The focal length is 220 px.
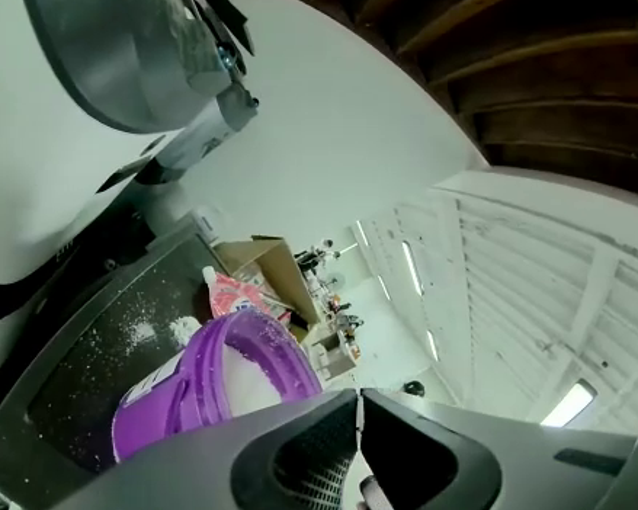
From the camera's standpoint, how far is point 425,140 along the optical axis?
127.0cm

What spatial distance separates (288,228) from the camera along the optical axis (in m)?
1.472

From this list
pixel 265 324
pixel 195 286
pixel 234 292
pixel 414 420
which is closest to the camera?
pixel 414 420

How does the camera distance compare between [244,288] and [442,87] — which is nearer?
[244,288]

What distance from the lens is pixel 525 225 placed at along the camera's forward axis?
137.8 cm

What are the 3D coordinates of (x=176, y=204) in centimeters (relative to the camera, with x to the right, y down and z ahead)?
(-87.8, -32.5, 126.8)

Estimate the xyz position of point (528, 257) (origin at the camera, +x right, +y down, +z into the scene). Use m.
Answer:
(1.858, -0.028, 1.451)

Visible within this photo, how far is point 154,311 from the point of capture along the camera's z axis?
0.263 metres

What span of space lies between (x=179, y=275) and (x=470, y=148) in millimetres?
1815

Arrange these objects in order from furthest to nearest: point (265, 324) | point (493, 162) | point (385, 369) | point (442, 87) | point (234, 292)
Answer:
point (385, 369) → point (493, 162) → point (442, 87) → point (234, 292) → point (265, 324)

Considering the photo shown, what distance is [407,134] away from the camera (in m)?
1.250

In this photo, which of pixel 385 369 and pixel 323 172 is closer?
pixel 323 172

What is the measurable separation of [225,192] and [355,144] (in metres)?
0.818

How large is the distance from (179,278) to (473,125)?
1792mm

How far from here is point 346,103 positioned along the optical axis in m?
1.148

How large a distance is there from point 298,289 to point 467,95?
1.571 metres

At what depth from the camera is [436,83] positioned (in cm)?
107.2

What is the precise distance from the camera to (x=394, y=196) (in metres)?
1.461

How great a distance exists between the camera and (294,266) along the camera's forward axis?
1.088 m

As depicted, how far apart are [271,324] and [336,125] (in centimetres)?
128.2

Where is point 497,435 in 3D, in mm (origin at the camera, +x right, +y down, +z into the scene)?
(52, 53, 39)

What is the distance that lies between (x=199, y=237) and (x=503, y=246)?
7.958 feet

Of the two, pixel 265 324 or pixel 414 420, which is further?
pixel 265 324
